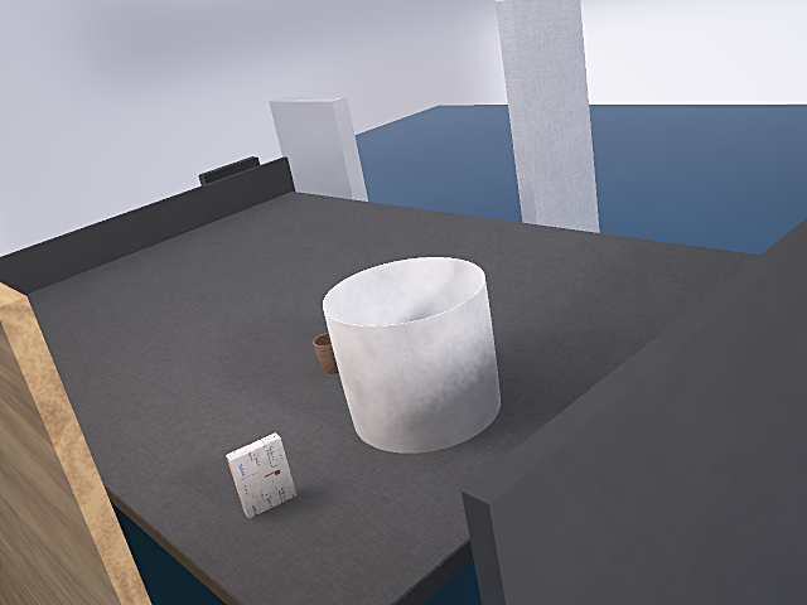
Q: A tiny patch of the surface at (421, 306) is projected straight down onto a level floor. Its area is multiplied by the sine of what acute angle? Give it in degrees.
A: ~1 degree
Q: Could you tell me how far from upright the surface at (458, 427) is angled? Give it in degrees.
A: ~3 degrees
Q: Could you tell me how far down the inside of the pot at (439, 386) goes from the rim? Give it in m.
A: ~0.187 m
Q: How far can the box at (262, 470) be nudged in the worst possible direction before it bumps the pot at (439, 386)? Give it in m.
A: ~0.124 m
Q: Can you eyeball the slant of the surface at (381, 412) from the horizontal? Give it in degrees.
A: ~88 degrees
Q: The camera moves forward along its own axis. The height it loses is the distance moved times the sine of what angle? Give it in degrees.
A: ~23 degrees
